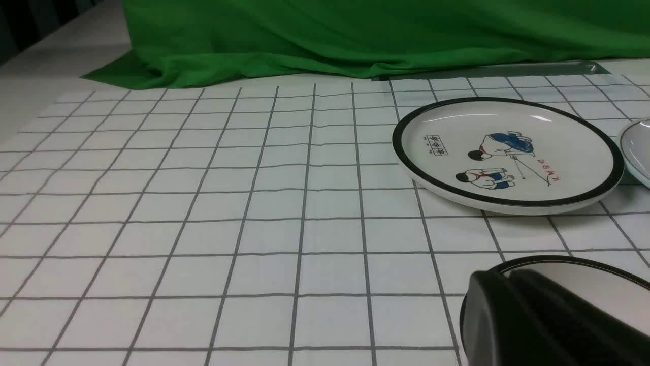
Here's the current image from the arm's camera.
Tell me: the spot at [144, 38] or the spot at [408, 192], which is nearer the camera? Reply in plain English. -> Closer: the spot at [408, 192]
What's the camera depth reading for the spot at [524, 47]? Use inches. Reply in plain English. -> The depth is 24.1 in.
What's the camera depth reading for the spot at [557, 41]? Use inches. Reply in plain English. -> 23.9 in from the camera.
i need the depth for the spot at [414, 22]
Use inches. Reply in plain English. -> I'd estimate 23.4 in.
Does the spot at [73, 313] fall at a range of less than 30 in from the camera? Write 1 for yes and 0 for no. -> 1
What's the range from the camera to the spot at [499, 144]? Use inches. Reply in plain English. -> 17.2 in, roughly.
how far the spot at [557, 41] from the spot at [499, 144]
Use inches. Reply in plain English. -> Approximately 10.6 in.
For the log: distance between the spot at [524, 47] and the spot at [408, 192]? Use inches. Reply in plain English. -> That's roughly 13.9 in.
